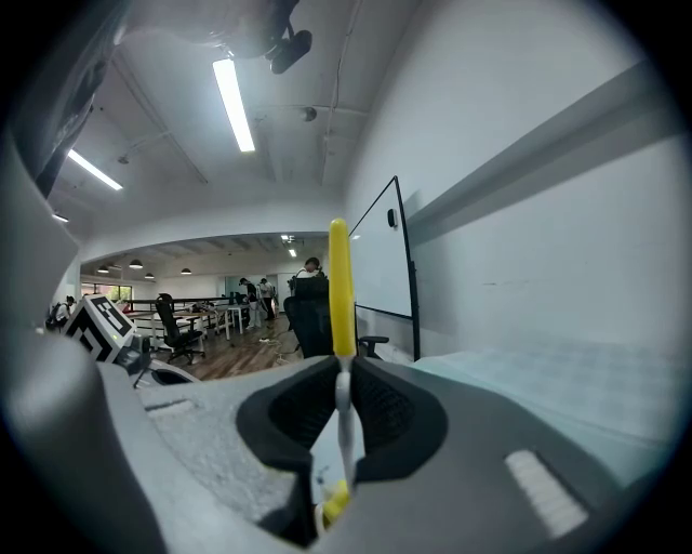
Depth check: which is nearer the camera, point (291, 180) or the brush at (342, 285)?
The brush at (342, 285)
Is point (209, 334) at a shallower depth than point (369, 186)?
No
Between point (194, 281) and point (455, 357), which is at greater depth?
Point (194, 281)
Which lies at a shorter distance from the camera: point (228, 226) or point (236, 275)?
Point (228, 226)
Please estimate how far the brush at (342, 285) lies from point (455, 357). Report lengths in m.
0.64 m
